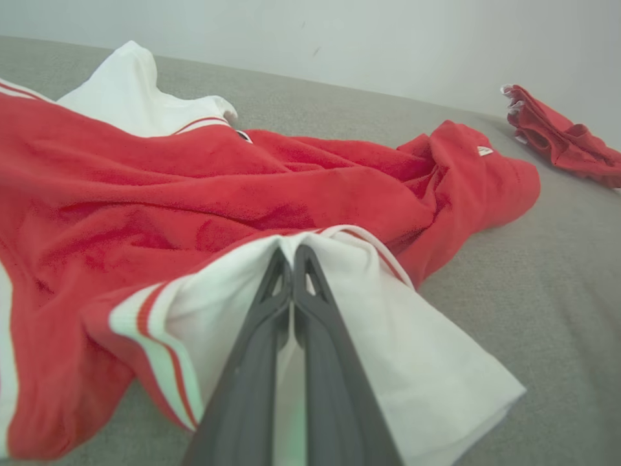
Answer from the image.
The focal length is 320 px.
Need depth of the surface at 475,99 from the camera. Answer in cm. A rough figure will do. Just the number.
72

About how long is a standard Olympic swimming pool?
An Olympic swimming pool is 50 metres long.

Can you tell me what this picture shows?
It shows rumpled red fabric with white parts and red stripes on a grey surface, with a gripper's fingers in front and another red bundle off to the right.

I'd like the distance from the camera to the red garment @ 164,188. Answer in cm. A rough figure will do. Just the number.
15

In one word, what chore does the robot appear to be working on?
Folding

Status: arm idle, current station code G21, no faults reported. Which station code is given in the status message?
The station code is G21.

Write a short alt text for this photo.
A dark two-fingered gripper reaches over a red and white garment spread on a grey surface.

